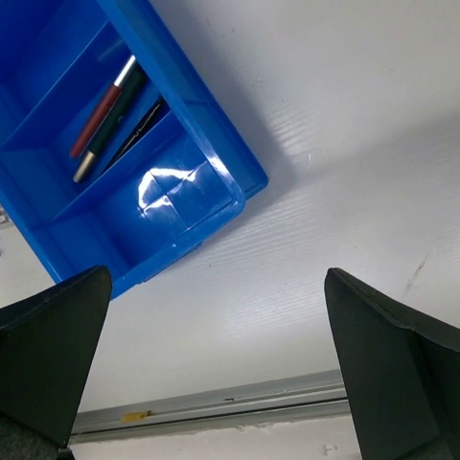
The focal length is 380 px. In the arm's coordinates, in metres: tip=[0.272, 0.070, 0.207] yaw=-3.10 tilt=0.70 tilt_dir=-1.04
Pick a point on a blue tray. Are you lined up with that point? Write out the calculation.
Blue tray: at (14, 72)
Going straight down, the gripper lands at: (308, 194)
Offset right in the picture ≈ -0.305 m
Offset up in the picture ≈ 0.110 m
Picture right, in the arm's axes = (cos(yaw), sin(yaw)) = (cos(-3.10), sin(-3.10)) = (-0.999, -0.042)
Picture up, in the arm's axes = (-sin(yaw), cos(yaw)) = (0.042, -0.999)
Move = offset right * picture right + offset up * picture up = -0.305 * (-0.999, -0.042) + 0.110 * (0.042, -0.999) = (0.309, -0.097) m
Target = tip + move = (0.272, 0.070) + (0.309, -0.097) = (0.581, -0.027) m
Length of the move = sqrt(0.309^2 + (-0.097)^2) = 0.324 m
Lined up (within 0.02 m)? 0.324 >= 0.02, so no
